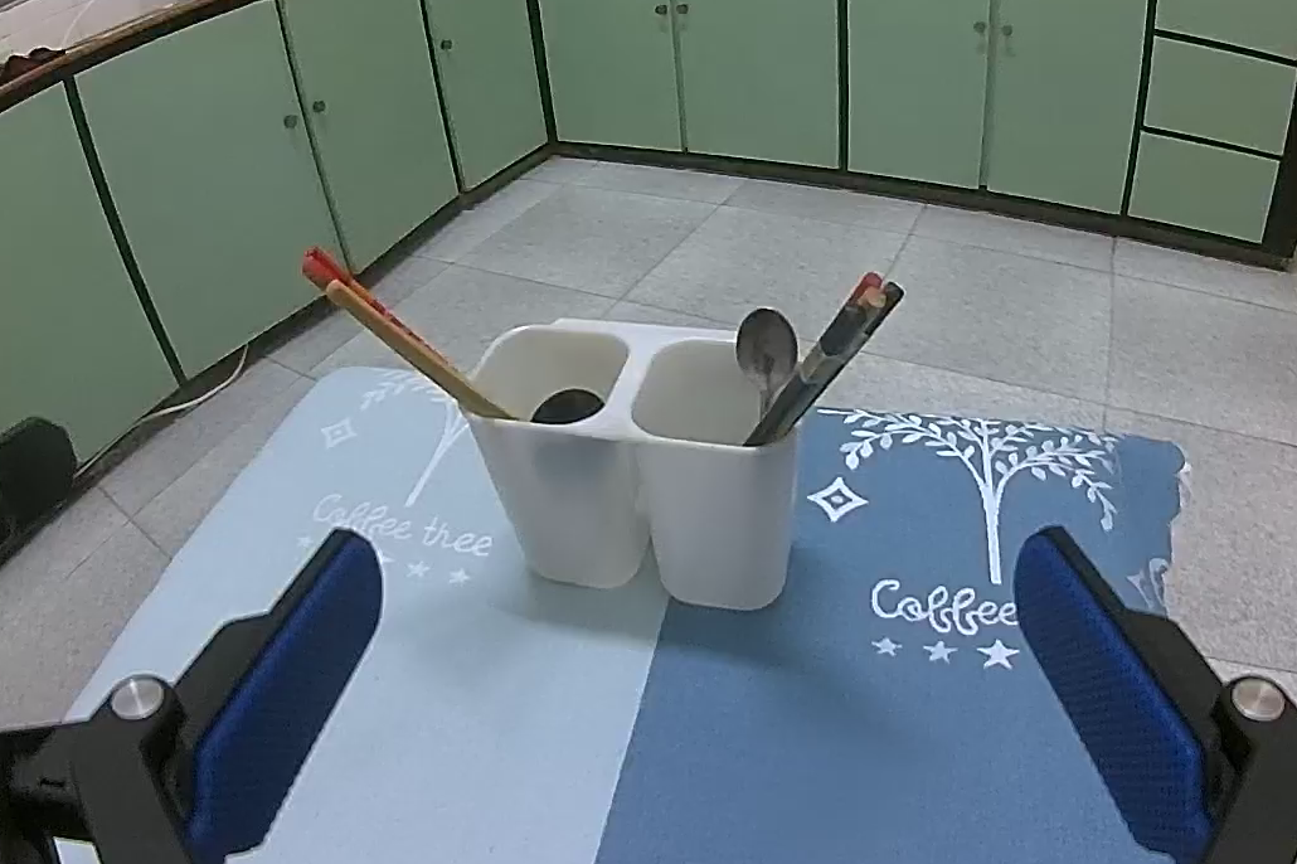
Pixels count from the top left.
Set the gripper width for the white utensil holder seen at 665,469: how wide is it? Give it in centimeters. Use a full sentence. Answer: The white utensil holder seen at 665,469 is approximately 14.3 centimeters in width.
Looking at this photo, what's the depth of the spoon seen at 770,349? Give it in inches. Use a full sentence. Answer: The spoon seen at 770,349 is at a depth of 13.5 inches.
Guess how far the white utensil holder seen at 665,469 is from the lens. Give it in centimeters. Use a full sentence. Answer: The depth of the white utensil holder seen at 665,469 is 32.0 centimeters.
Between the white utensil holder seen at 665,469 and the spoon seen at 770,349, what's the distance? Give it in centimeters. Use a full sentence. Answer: The vector from the white utensil holder seen at 665,469 to the spoon seen at 770,349 has a length of 7.1 centimeters.
